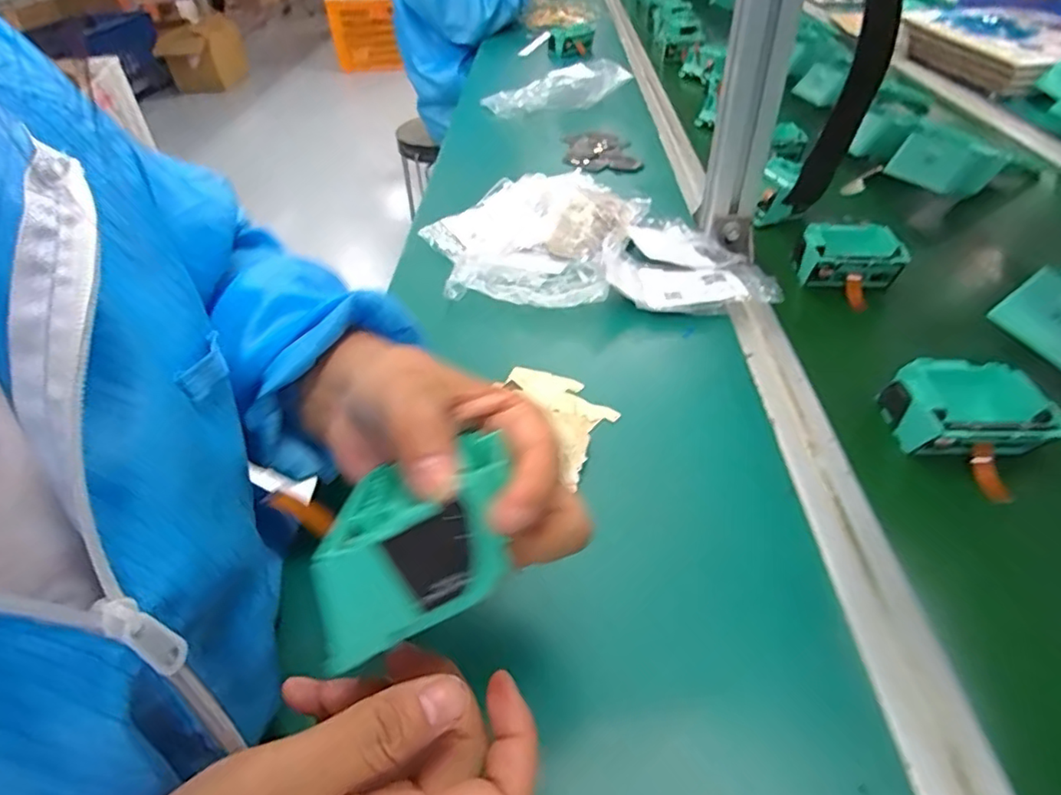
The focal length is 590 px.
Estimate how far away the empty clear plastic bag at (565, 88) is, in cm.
92.9
